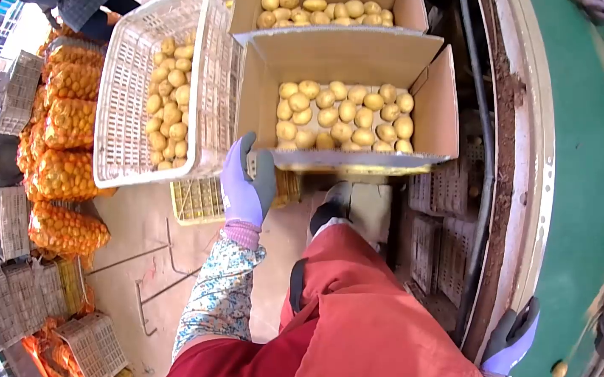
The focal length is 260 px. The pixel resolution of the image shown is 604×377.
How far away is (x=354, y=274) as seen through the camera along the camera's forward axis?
420 mm

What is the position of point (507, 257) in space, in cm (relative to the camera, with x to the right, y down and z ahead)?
(38.9, 12.2, 36.8)

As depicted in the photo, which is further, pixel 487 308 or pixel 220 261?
pixel 487 308

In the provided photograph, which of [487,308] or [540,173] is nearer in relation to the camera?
[540,173]

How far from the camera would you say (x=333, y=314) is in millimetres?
247

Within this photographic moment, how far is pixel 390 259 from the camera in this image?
1.282m

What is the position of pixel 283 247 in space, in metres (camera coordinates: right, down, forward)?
(-0.100, 0.307, 1.349)

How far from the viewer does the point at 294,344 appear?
0.702 ft

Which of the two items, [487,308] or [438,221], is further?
[438,221]

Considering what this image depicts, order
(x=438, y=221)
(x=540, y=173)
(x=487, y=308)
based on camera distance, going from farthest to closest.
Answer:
(x=438, y=221)
(x=487, y=308)
(x=540, y=173)

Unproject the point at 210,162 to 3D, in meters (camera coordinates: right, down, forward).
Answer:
(-0.217, -0.064, 0.591)

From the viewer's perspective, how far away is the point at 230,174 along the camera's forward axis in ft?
1.159

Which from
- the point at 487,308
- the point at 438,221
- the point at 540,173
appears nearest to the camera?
the point at 540,173

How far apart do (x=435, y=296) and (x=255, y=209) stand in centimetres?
98.1

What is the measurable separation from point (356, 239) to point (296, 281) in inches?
9.87

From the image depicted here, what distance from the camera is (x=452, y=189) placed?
800 millimetres

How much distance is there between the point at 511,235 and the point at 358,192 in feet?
2.963

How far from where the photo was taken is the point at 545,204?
25.8 centimetres

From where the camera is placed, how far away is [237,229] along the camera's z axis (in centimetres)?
33.9

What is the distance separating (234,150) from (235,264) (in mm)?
159

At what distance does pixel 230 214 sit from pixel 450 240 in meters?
0.887

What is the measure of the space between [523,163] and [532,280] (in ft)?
0.672

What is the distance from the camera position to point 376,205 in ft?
3.938
